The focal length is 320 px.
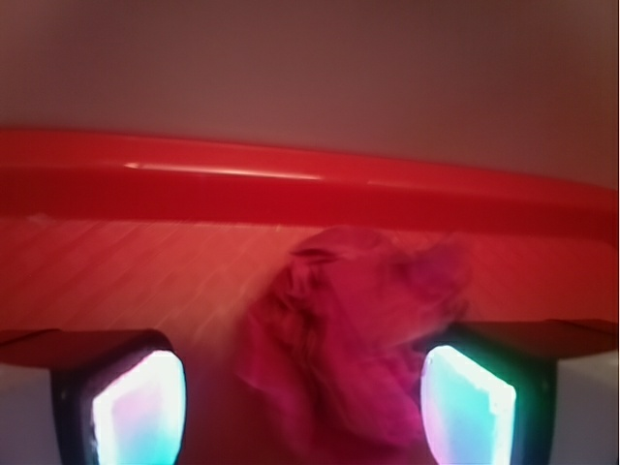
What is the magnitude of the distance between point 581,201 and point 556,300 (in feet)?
0.17

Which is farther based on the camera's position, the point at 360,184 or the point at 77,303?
the point at 360,184

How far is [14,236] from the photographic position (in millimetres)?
89

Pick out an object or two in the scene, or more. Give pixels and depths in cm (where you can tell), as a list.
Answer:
- crumpled crimson paper ball [349,339]
- big orange-red plastic tray [311,179]: 11.5 cm

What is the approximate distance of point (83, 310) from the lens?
0.289 ft

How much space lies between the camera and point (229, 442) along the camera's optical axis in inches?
3.38

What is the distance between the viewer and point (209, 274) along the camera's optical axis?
100 millimetres

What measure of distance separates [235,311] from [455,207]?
0.09m

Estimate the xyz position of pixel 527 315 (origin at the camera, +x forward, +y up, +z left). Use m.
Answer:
(0.123, -0.032, -0.094)

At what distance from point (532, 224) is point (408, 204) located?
6.3 cm

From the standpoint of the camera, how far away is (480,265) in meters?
0.12

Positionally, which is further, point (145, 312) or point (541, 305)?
point (541, 305)

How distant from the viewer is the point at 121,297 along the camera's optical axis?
92 millimetres

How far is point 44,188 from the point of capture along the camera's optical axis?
0.311ft

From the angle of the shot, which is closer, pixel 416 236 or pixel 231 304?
pixel 231 304

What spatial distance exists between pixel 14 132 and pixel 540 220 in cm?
20.9

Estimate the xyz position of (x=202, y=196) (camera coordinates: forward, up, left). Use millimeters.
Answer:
(106, 14, 30)

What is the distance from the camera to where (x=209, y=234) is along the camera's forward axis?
10.4 cm
